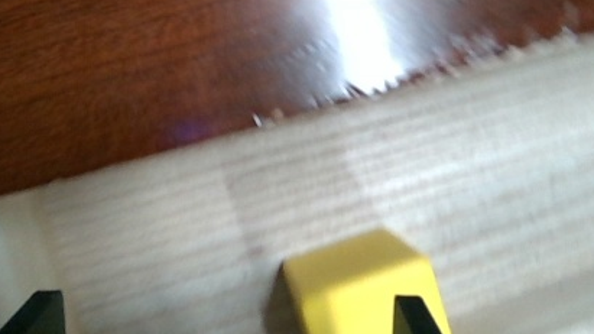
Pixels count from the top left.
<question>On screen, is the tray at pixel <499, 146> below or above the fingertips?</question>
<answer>The tray at pixel <499, 146> appears above the fingertips in the frame.</answer>
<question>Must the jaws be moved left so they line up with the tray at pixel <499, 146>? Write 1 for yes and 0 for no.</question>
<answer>0</answer>
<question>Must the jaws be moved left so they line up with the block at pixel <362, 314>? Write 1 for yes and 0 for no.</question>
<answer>0</answer>
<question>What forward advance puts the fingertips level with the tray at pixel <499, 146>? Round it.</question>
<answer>9cm ahead.</answer>
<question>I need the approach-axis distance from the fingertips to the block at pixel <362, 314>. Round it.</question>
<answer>Around 3cm to go.</answer>
